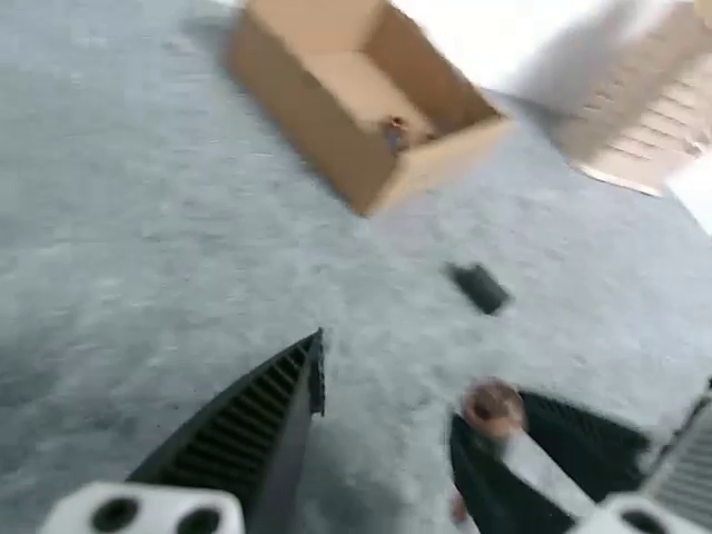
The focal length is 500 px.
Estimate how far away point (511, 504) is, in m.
0.15
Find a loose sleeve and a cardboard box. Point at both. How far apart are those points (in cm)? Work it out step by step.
Loose sleeve: at (480, 287), depth ≈ 31.5 cm
Cardboard box: at (312, 112), depth ≈ 31.9 cm
Offset across the image ≈ 15.3 cm
Depth offset = 31.9 - 31.5 = 0.4 cm
Total distance = √(offset across the image² + depth offset²) = √(15.3² + 0.4²) = 15.3 cm
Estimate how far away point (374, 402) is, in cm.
24.6
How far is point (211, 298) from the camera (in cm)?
23.9
